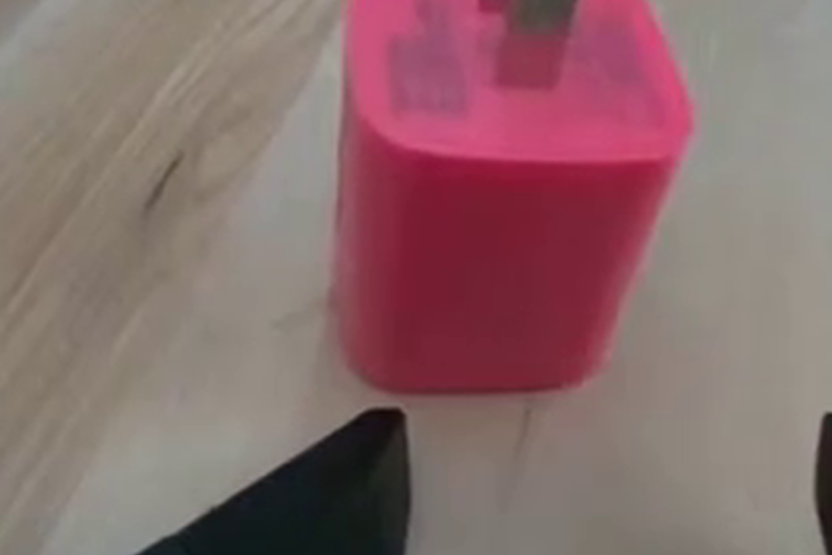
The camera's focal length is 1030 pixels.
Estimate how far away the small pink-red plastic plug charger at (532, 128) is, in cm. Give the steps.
Actual size: about 3.3 cm
Edge pixels: (342, 120), (692, 135)
Size in the image = sqrt((692 - 342)^2 + (135 - 120)^2) = 350 px
Depth = focal length * actual size / size in the image = 1030 * 3.3 / 350 = 9.7 cm
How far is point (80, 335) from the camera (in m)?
0.117
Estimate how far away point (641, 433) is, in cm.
12.2
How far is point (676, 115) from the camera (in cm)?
9.9
